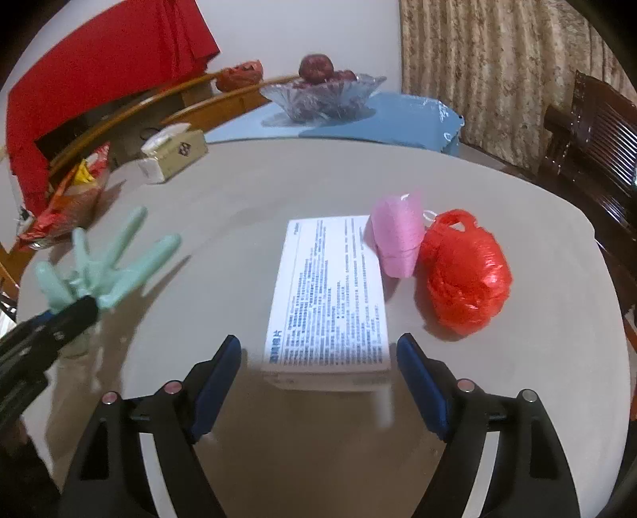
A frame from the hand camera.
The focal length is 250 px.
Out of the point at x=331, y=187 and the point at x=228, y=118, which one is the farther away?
point at x=228, y=118
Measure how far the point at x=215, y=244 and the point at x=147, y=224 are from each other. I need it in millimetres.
148
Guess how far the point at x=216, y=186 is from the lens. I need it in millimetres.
287
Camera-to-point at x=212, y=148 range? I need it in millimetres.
424
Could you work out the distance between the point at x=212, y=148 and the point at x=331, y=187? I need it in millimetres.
341
